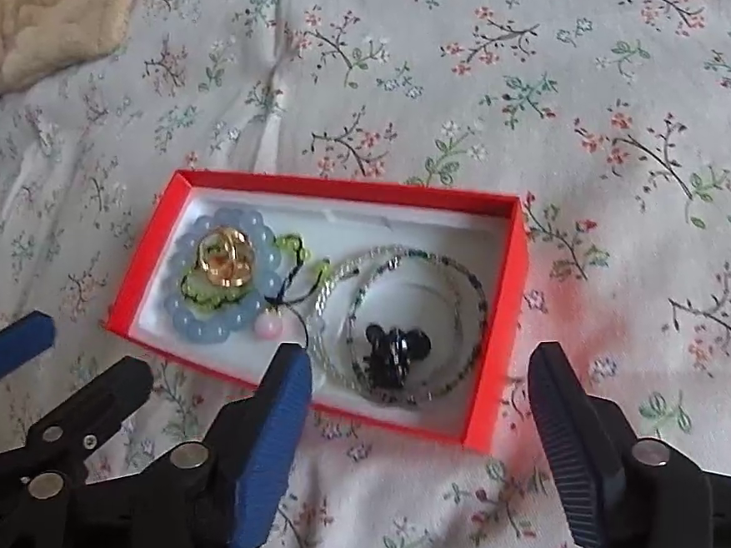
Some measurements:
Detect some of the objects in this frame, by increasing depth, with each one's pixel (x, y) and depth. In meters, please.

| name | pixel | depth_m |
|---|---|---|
| red box | [484, 395] | 0.169 |
| black hair clip | [393, 351] | 0.178 |
| gold ring | [226, 257] | 0.229 |

